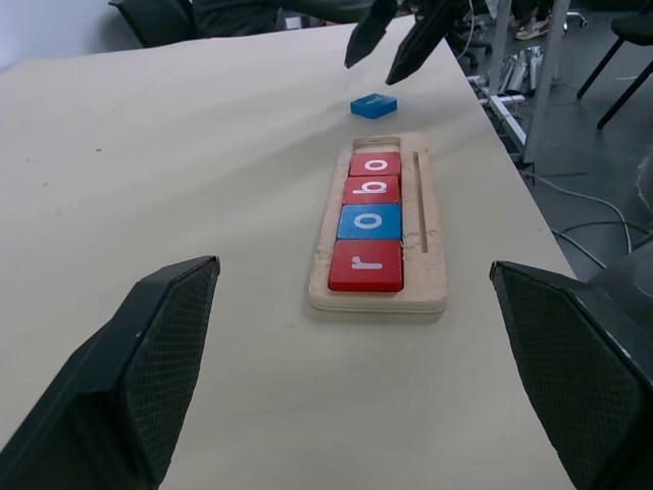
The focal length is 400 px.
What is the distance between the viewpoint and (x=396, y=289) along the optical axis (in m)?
0.17

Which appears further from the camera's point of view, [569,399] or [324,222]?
[324,222]

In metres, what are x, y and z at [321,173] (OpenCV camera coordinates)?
(-0.003, -0.052, 0.280)

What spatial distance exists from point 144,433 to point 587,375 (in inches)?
2.90

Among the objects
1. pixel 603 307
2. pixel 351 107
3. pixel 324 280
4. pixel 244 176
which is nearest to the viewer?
pixel 603 307

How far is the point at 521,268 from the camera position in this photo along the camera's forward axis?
0.09 metres

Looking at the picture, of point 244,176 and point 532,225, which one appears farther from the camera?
point 244,176

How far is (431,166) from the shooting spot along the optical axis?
0.26 meters

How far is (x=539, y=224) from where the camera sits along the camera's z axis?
20.7 centimetres

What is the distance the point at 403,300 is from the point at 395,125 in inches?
7.98

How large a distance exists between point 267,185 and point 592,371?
0.23 meters

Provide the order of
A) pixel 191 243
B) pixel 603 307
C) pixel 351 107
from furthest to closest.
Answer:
pixel 351 107 → pixel 191 243 → pixel 603 307

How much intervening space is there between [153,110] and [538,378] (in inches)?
18.15

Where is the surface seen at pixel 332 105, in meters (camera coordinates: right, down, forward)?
(0.006, -0.136, 0.380)

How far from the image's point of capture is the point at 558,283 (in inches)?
3.06

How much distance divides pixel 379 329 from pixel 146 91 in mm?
482

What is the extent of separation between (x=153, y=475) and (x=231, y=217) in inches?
7.65

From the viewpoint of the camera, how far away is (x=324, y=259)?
19.5 cm

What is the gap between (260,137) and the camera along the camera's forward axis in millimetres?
340

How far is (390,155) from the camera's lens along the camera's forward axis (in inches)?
10.52

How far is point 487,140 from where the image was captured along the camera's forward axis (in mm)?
286

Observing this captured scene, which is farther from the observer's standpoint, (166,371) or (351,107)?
(351,107)

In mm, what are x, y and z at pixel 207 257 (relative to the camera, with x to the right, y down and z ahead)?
(-29, 2, 98)
